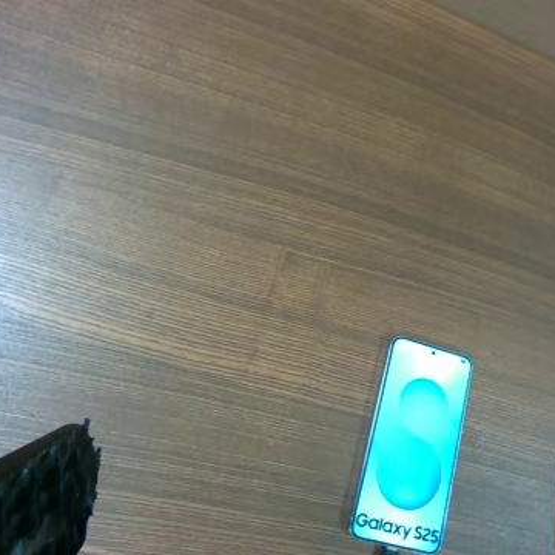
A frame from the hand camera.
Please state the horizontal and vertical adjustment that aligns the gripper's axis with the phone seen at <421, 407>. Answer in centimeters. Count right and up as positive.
(6.3, -18.3)
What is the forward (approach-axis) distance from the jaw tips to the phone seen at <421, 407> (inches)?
8.9
